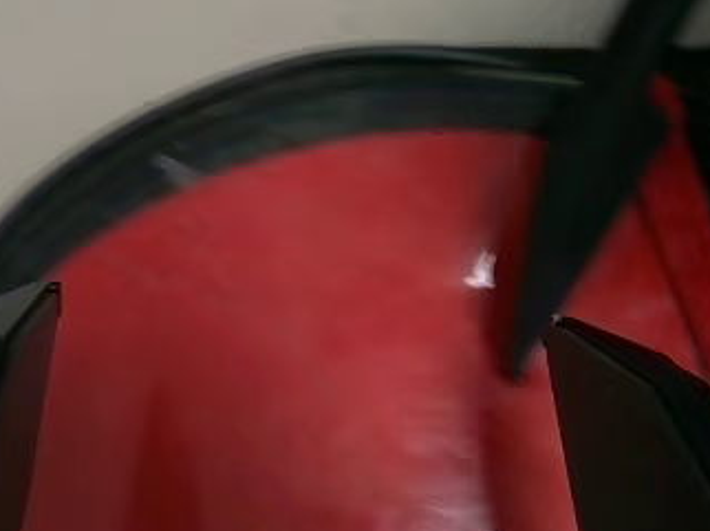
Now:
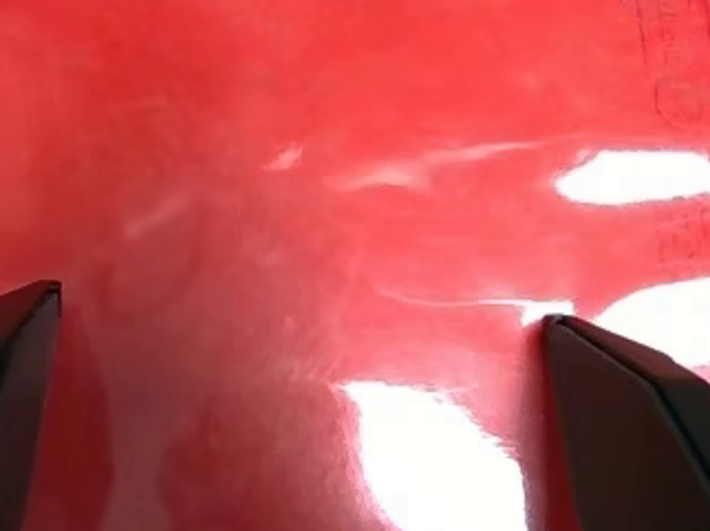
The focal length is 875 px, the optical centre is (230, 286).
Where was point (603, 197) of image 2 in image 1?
hidden
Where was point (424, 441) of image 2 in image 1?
out of view
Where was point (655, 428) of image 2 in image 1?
on the gripper
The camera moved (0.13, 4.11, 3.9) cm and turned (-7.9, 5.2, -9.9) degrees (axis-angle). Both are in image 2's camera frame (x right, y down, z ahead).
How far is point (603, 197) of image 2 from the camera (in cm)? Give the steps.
Match in image 1: hidden, so can't triangulate
Estimated depth ≈ 13.6 cm
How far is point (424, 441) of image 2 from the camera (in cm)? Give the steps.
Match in image 1: out of view, so can't triangulate
Estimated depth ≈ 12.8 cm
